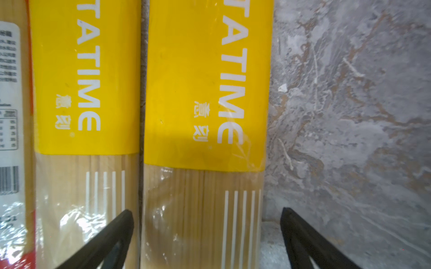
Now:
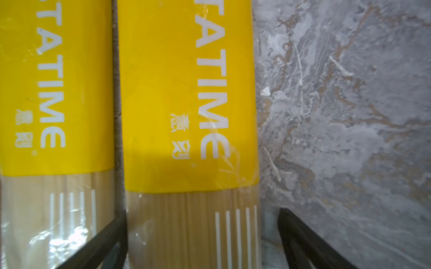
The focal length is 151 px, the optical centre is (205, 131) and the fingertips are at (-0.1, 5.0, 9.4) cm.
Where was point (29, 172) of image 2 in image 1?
[67, 151]
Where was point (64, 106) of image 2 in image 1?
[100, 93]
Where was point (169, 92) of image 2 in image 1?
[196, 84]
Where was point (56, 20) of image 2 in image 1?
[94, 13]
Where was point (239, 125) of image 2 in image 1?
[253, 116]
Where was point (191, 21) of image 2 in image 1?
[219, 21]
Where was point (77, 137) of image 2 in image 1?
[110, 122]
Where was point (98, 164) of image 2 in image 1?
[127, 147]
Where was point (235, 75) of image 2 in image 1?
[253, 72]
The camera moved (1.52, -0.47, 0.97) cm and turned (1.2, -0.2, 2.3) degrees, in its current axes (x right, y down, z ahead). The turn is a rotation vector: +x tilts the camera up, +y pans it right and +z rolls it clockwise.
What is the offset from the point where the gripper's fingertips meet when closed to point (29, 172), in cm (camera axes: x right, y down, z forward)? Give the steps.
In image 1: (67, 151)
Lens distortion: small
With the camera's turn undone = (67, 151) rotated by (-1.2, 0.2, -2.3) degrees = (68, 160)
Shift in x = 68 - 29 = 39 px
Pixels from centre = 68 - 205 = -137 px
Depth = (focal length · move right - pixels from centre · move ahead) / shift = (151 · 1.52 - (-137) · 0.97) / 39 = (229.52 - (-132.89)) / 39 = 362.41 / 39 = 9.3 cm
Right of the camera = (x - centre x) · depth / focal length = (29 - 205) · 9.3 / 151 = -10.8 cm
Down from the camera = (y - centre y) · depth / focal length = (172 - 131) · 9.3 / 151 = 2.5 cm
From the fingertips = (right, down, depth) - fingertips = (-10.8, 2.5, 9.3) - (-0.1, 5.0, 9.4) = (-10.7, -2.5, -0.1) cm
Would closing now pinch that exact spot? no
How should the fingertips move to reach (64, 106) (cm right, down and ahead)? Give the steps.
In image 1: (100, 93)
Lens distortion: small
With the camera's turn undone = (100, 93) rotated by (-1.2, 0.2, -2.3) degrees = (100, 101)
Shift in x = 100 - 64 = 36 px
Pixels from centre = 100 - 205 = -105 px
Depth = (focal length · move right - pixels from centre · move ahead) / shift = (151 · 1.52 - (-105) · 0.97) / 36 = (229.52 - (-101.85)) / 36 = 331.37 / 36 = 9.2 cm
Right of the camera = (x - centre x) · depth / focal length = (64 - 205) · 9.2 / 151 = -8.6 cm
Down from the camera = (y - centre y) · depth / focal length = (106 - 131) · 9.2 / 151 = -1.5 cm
From the fingertips = (right, down, depth) - fingertips = (-8.6, -1.5, 9.2) - (-0.1, 5.0, 9.4) = (-8.5, -6.5, -0.2) cm
Would closing now pinch that exact spot? no
